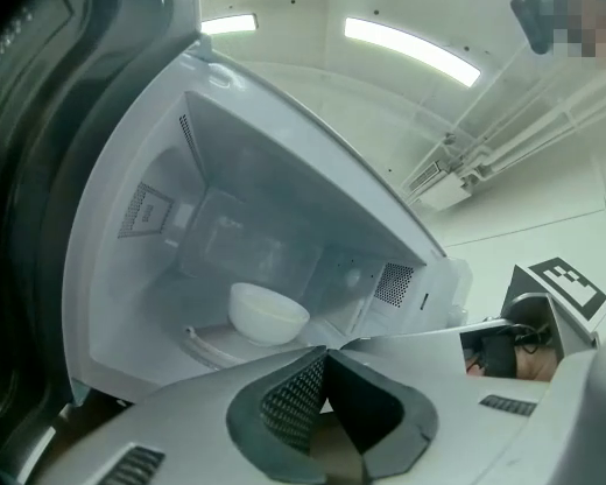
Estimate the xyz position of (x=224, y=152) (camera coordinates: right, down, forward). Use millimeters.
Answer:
(-70, -80, 147)

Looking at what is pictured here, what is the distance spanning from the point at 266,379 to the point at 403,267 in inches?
8.32

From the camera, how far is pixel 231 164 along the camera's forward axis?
175 millimetres

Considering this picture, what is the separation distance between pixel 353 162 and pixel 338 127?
11.791 ft

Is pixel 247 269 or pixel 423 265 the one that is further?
pixel 247 269

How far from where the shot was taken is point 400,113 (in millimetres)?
2051

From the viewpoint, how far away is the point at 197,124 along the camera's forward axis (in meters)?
0.11

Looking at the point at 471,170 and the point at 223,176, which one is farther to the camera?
the point at 471,170

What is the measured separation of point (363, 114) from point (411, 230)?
318.9cm

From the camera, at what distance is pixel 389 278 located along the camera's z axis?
221 millimetres

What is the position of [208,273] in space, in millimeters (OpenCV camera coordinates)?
(-186, 57, 328)

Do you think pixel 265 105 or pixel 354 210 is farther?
pixel 354 210

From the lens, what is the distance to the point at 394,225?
15.0cm

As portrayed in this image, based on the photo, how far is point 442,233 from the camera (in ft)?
8.50

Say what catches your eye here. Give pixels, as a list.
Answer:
- white bowl (267, 309)

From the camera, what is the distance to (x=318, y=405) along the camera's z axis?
7.9cm

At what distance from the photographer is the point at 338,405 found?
0.243ft

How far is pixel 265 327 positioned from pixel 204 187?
243 mm
